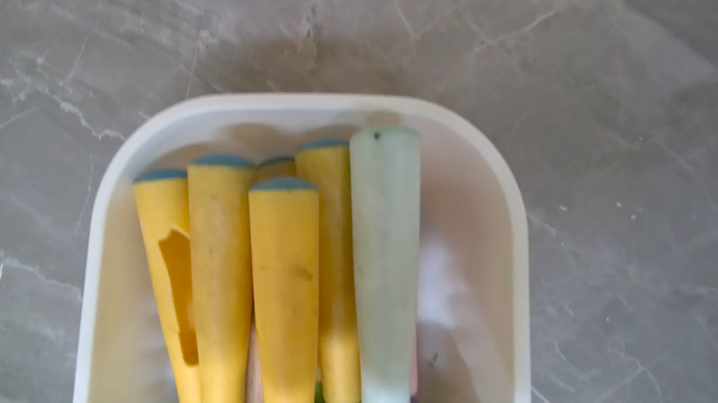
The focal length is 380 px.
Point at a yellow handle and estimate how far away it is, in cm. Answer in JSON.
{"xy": [283, 198], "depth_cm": 13.2}
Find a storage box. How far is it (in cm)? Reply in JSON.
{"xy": [472, 296], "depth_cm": 16.8}
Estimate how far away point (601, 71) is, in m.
0.212
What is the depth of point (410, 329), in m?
0.140
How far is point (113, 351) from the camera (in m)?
0.156
